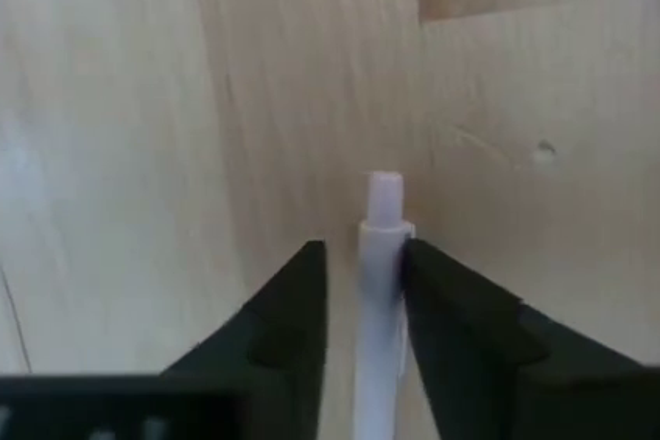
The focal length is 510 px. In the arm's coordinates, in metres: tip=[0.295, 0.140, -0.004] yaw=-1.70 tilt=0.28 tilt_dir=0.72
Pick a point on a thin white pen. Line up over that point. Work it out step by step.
Thin white pen: at (382, 261)
Going straight down, the gripper lands at: (370, 265)
Gap right in the picture ≈ 0.002 m
Gap up in the picture ≈ 0.001 m
Picture right, in the arm's axes = (cos(yaw), sin(yaw)) = (cos(-1.70), sin(-1.70)) = (-0.129, -0.992)
Picture up, in the arm's axes = (-sin(yaw), cos(yaw)) = (0.992, -0.129)
Move = gap right * picture right + gap up * picture up = 0.002 * (-0.129, -0.992) + 0.001 * (0.992, -0.129) = (0.001, -0.002) m
Goal = tip + move = (0.295, 0.140) + (0.001, -0.002) = (0.296, 0.138) m
Length of the move = sqrt(0.001^2 + (-0.002)^2) = 0.002 m
Lined up before the move (within 0.02 m)? 0.002 < 0.02, so yes
